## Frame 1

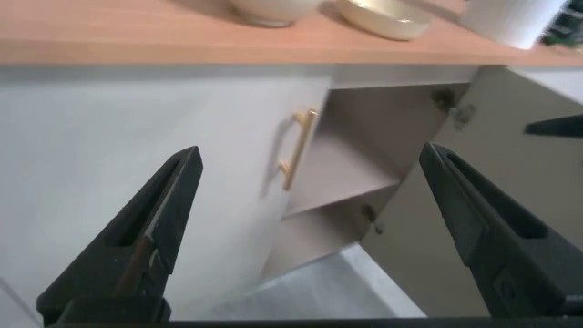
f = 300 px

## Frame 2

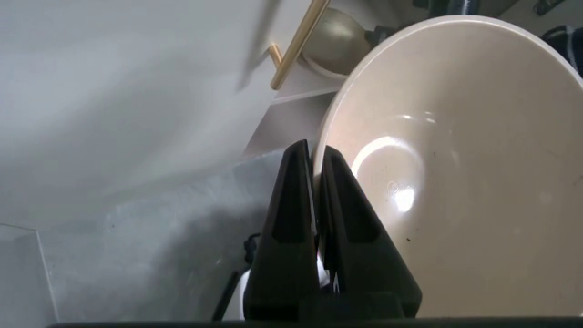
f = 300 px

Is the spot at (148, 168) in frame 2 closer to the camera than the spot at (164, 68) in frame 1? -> No.
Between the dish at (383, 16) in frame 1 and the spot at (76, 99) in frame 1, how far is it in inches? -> 13.7 inches.
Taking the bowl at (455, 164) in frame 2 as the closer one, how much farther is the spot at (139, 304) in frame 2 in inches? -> 18.8 inches.
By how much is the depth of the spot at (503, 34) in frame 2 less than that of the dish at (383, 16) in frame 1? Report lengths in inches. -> 9.6 inches.
